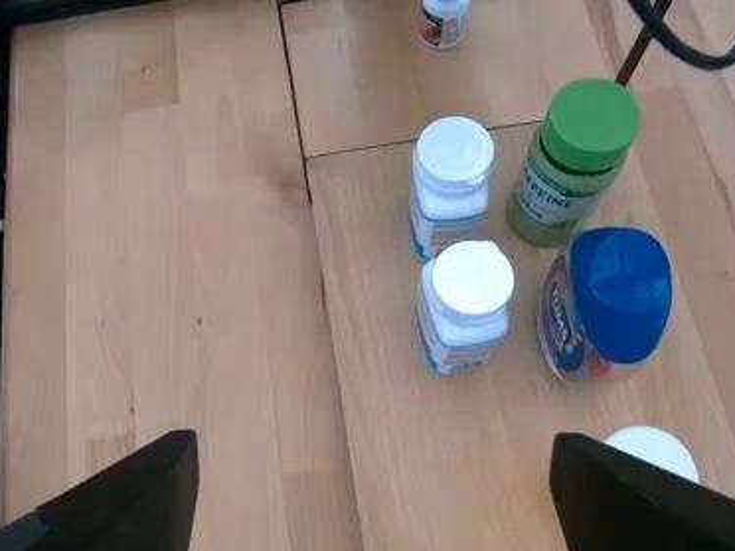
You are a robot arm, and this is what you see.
Question: I'm about to grab the green-capped bottle. How wide is it (centimetres)? Tell me briefly.
Answer: 4.6 cm or so.

Question: Say the depth of the green-capped bottle. In centimetres, please. Tell me briefly.
Answer: Roughly 31.4 cm from the viewpoint.

Question: Give an estimate of the overall length of the green-capped bottle. In centimetres, please. Tell me briefly.
Answer: 10.1 cm.

